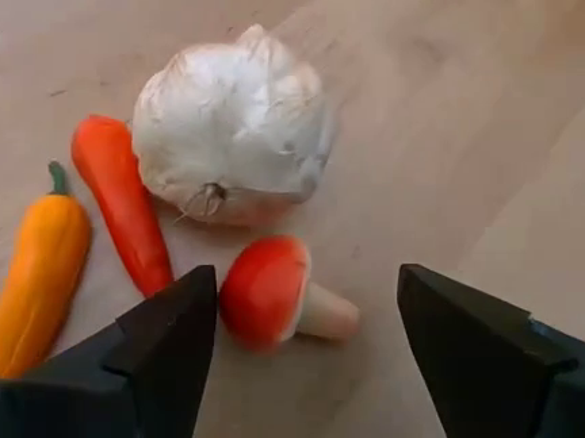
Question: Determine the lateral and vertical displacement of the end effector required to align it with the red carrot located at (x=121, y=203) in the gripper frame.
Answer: Left: 0.045 m and up: 0.022 m

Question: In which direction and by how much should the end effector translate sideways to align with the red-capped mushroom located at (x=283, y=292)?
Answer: Left: 0.006 m

